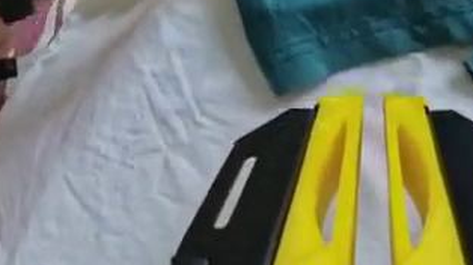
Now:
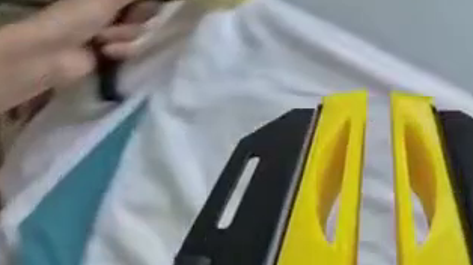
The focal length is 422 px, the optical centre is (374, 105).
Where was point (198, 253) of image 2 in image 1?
on the gripper
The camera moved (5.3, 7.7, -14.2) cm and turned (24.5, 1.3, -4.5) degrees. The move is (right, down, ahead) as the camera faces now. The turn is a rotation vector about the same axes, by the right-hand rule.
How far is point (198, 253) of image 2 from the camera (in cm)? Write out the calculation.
In image 1: it moves with the camera, so can't triangulate
Estimated depth ≈ 7.3 cm
